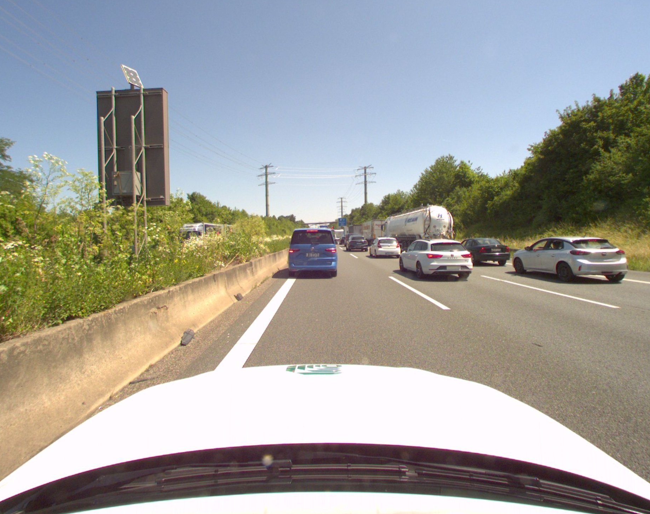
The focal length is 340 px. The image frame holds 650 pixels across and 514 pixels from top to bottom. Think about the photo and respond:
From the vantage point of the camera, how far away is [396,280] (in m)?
12.2

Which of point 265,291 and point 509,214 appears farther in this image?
point 509,214

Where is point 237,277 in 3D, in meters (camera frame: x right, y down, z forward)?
(-2.31, 0.53, 8.90)

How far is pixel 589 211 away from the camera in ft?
85.9

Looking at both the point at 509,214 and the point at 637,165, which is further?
the point at 509,214

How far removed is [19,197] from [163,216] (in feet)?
11.1

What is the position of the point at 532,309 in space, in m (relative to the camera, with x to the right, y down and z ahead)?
(4.19, 1.03, 7.28)

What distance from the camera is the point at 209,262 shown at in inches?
309

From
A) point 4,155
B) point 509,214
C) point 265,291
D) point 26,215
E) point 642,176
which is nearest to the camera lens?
point 26,215

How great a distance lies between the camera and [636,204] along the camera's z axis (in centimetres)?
2268

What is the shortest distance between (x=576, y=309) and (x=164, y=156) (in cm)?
858

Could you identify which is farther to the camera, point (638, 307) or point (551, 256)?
point (551, 256)

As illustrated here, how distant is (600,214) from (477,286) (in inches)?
841

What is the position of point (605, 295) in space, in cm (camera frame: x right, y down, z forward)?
(682, 91, 882)

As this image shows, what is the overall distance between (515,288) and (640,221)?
18.8 metres

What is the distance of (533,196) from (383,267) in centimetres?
2414

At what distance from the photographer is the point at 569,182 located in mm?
28648

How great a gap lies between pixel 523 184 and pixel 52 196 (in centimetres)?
3911

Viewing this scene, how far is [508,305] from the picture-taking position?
7.70 m

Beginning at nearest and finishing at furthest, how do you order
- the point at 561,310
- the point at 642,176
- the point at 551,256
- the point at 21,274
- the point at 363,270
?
the point at 21,274 → the point at 561,310 → the point at 551,256 → the point at 363,270 → the point at 642,176

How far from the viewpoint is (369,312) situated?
7.11 meters

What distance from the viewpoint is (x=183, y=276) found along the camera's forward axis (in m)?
5.60

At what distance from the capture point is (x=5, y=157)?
166 ft
